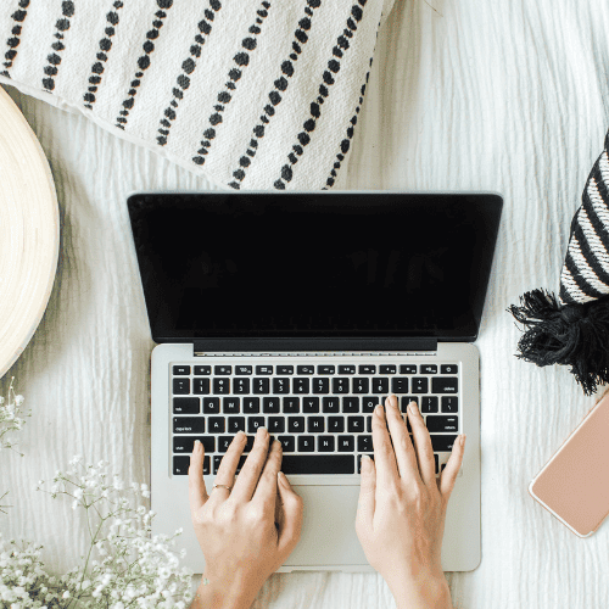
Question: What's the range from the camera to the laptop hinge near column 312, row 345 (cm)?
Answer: Its depth is about 74.7 centimetres.

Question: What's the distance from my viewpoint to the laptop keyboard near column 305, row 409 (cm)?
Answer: The depth is 75.4 centimetres.

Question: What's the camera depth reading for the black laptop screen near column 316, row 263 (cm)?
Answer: I'd estimate 70.3 centimetres.

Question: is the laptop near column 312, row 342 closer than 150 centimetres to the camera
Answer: Yes

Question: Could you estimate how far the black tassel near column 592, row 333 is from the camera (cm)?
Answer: Close to 71.8 centimetres.

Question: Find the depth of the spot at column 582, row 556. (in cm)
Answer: The depth is 76.3 centimetres.

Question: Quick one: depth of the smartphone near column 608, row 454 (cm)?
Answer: The smartphone near column 608, row 454 sits about 75.6 centimetres away.

